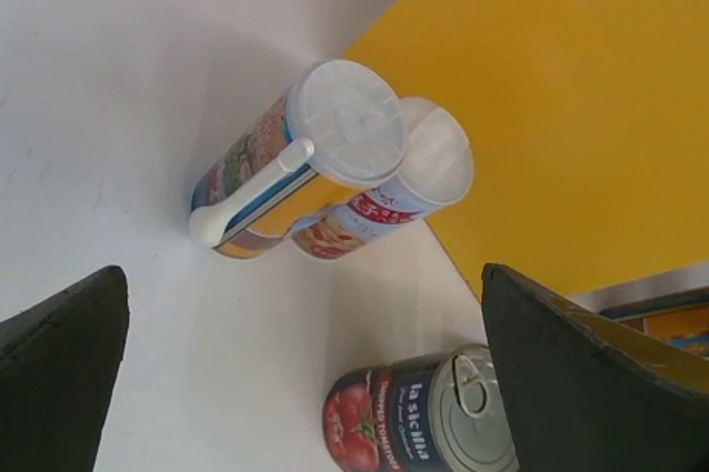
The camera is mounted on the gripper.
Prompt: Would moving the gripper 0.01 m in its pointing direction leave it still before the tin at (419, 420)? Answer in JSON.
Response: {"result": true}

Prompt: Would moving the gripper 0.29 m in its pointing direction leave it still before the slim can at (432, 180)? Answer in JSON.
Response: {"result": false}

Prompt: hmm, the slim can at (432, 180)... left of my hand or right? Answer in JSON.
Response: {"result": "right"}

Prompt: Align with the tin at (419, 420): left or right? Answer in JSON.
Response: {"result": "right"}

